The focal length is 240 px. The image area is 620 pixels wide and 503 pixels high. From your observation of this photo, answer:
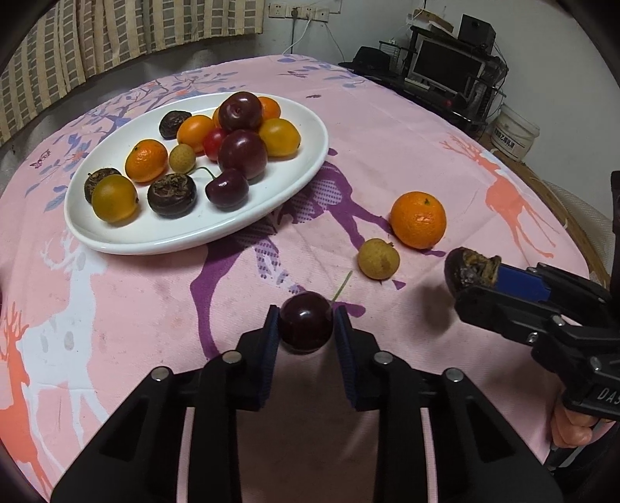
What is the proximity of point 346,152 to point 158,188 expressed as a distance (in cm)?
18.4

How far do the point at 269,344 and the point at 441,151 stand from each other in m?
0.318

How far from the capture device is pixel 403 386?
6.1 cm

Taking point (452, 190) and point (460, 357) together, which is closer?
point (460, 357)

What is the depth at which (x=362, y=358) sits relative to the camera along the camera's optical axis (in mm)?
80

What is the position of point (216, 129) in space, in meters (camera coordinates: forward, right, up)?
(0.180, -0.080, 0.112)

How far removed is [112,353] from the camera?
9.8 centimetres

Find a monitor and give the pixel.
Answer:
[446,70]

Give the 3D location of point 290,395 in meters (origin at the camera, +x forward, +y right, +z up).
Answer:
(0.103, -0.008, -0.069)

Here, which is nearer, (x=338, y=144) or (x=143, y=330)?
(x=143, y=330)

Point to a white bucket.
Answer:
[514,132]

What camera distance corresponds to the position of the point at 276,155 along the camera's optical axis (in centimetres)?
19.5

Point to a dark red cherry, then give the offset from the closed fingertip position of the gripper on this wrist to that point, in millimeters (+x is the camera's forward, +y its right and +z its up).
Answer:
(306,323), offset (-26, 0, 4)

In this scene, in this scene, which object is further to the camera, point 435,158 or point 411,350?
point 435,158

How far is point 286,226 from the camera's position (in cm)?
16.4

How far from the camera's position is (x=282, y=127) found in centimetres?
18.2

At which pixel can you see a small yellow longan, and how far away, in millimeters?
(378, 258), 134 millimeters

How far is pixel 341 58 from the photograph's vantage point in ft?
3.344

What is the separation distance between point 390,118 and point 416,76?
1.339 m

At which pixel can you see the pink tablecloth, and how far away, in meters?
(407, 128), 0.294 meters

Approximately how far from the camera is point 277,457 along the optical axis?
0.083m

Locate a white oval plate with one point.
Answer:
[128,240]

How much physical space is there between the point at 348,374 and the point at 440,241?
12.9 cm
